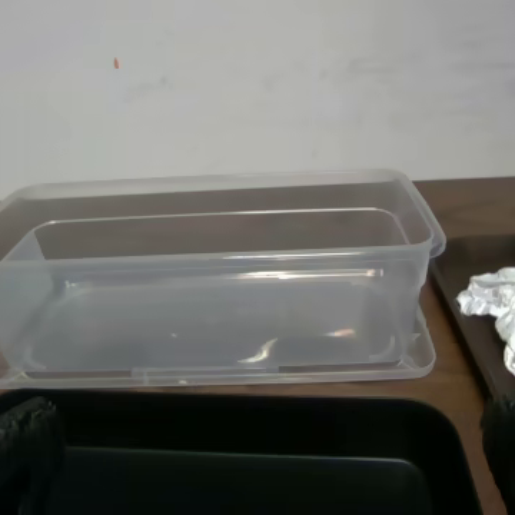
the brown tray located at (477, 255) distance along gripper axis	329 mm
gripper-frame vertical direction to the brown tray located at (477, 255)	down
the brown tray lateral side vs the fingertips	right
